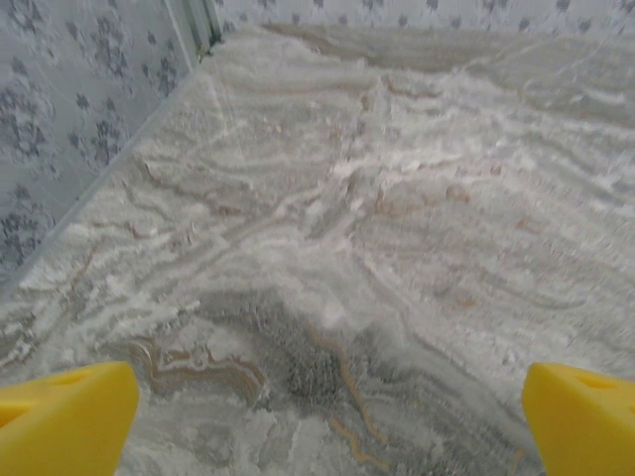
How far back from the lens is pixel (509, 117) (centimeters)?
Roughly 27.8 centimeters.
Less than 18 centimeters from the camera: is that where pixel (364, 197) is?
No.
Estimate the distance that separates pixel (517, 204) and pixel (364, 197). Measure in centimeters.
Roughly 8.9 centimeters.
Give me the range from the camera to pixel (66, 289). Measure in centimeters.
Roughly 21.7 centimeters.
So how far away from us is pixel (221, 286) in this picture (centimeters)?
Roughly 20.9 centimeters.
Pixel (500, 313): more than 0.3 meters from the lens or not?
No.
